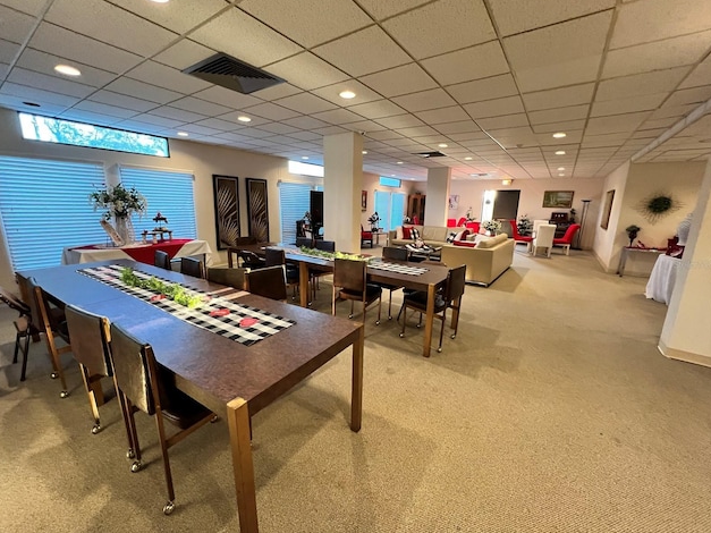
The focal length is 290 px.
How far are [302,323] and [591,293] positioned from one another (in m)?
5.37

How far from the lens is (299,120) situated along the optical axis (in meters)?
3.87

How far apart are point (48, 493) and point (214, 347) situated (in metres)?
1.10

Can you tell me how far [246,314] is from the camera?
179cm

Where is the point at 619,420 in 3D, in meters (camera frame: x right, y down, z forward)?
(1.80, 1.05, 1.98)

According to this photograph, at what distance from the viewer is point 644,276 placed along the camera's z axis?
19.6 feet

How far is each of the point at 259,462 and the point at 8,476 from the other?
1.27 meters

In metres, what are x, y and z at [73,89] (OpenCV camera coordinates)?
(-2.85, -1.80, 2.87)

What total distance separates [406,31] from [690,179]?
6.88 m

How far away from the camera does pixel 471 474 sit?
5.11 feet

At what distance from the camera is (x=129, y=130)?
4668 mm

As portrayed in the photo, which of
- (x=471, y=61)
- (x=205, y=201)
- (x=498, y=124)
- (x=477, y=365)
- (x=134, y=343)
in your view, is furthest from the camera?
(x=205, y=201)

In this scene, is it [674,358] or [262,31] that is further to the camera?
[674,358]

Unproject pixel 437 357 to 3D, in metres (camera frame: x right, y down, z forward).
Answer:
(0.77, 0.86, 2.74)

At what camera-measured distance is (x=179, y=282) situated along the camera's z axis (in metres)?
2.44

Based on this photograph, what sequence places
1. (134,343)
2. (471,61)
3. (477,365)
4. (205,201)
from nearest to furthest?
(134,343) → (471,61) → (477,365) → (205,201)

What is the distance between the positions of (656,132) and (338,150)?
14.4 feet

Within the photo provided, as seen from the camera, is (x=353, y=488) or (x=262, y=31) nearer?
(x=353, y=488)

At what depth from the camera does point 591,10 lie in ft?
5.13

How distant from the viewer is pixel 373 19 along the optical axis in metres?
1.72

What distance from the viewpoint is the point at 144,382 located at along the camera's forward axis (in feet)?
3.95

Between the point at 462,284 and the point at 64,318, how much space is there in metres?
3.49

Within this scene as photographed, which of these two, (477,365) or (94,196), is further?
(94,196)
